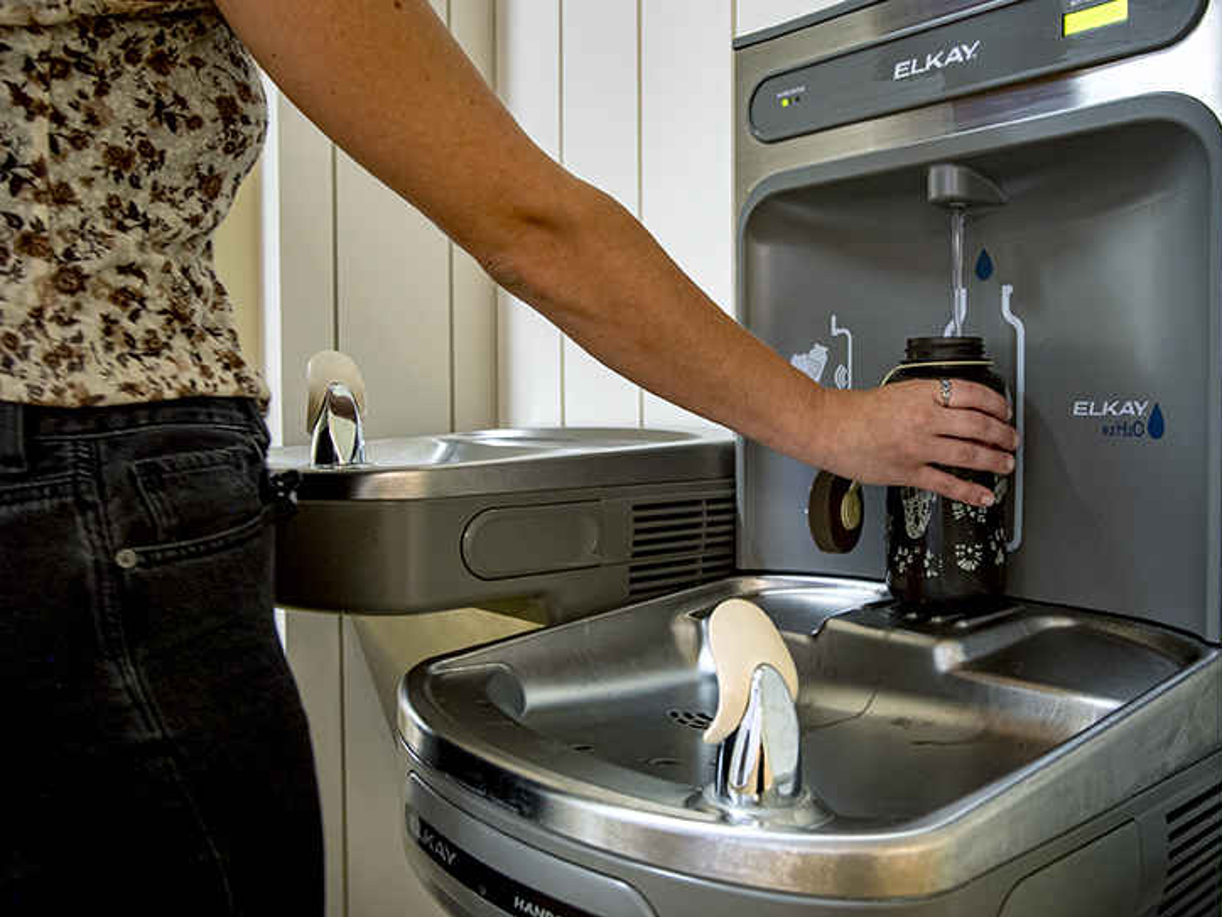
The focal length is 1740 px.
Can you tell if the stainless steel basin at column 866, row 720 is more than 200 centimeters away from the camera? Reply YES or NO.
NO.
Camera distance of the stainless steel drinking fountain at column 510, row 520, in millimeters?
~1318 millimeters.
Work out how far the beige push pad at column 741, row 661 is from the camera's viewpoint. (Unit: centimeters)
~93.4 centimeters.
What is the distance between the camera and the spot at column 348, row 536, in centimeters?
~128.1 centimeters.
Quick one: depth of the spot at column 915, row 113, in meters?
~1.204 meters.
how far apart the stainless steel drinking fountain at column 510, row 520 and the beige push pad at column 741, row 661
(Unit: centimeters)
~42.3 centimeters.
